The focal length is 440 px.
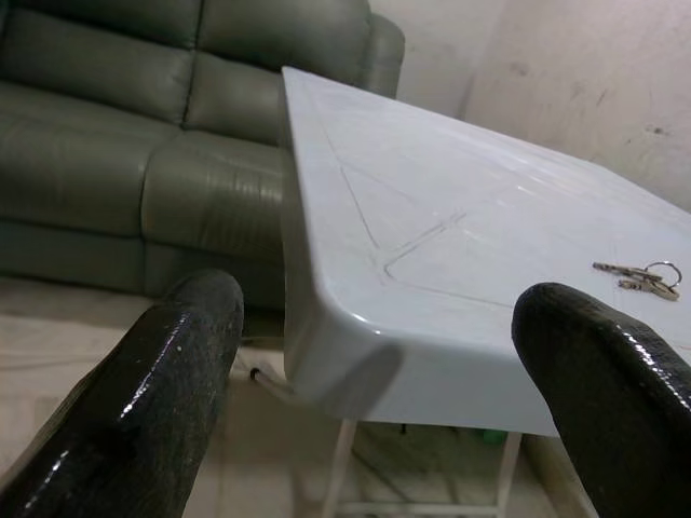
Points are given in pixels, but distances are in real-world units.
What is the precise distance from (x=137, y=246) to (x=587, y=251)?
0.952 m

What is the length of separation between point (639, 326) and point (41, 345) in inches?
45.55

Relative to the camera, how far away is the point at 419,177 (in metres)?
0.391

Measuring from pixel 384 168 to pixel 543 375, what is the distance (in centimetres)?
30.6

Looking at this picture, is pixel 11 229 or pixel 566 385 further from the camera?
pixel 11 229

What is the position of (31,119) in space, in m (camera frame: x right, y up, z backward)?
(-0.701, 0.313, -0.955)

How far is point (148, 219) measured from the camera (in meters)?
0.950

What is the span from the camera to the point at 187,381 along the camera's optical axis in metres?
0.069

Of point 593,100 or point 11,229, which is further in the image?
point 593,100

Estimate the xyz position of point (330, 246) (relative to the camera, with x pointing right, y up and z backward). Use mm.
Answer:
(-9, 7, -207)

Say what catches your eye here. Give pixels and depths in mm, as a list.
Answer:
- keys [641,274]: 323 mm

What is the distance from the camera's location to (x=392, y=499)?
2.977ft

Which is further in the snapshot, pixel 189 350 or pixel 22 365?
pixel 22 365

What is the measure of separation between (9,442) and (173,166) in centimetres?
60.4

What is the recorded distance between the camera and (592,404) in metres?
0.074

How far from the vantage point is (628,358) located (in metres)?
0.068

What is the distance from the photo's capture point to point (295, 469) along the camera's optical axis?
35.63 inches

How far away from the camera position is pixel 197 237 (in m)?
0.993
